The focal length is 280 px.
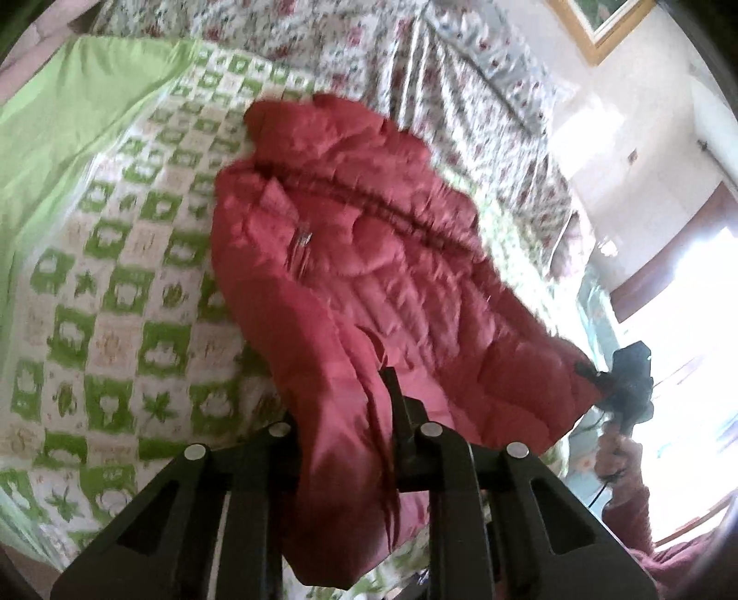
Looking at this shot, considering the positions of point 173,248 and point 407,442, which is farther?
point 173,248

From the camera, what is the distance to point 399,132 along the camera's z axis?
503mm

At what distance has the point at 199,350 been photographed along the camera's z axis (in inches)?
7.28

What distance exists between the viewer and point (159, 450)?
132mm

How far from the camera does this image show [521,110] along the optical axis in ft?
1.867

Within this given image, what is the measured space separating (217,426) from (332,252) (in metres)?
0.187

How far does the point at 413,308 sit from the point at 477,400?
13.0cm

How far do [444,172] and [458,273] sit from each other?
14.76 inches

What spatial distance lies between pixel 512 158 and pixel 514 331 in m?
0.662

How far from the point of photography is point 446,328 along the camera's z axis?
325 millimetres

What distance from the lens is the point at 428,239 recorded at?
16.45 inches

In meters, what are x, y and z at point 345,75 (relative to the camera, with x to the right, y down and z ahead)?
(-0.020, -0.456, 0.439)

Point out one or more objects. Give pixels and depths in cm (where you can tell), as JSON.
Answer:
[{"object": "quilt", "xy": [115, 286], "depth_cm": 16.3}, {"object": "plain lime-green sheet", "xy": [60, 115]}, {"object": "bed", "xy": [115, 323], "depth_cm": 15.2}, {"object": "white floral cover", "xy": [461, 93], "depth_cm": 52.2}]

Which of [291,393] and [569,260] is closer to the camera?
[291,393]

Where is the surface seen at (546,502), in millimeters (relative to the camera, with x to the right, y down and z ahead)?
(49, 52, 47)

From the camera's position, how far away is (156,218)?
0.211 m

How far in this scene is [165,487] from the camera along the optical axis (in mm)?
50

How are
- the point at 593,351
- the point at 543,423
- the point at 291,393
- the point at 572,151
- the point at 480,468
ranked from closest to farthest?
the point at 480,468
the point at 291,393
the point at 543,423
the point at 593,351
the point at 572,151
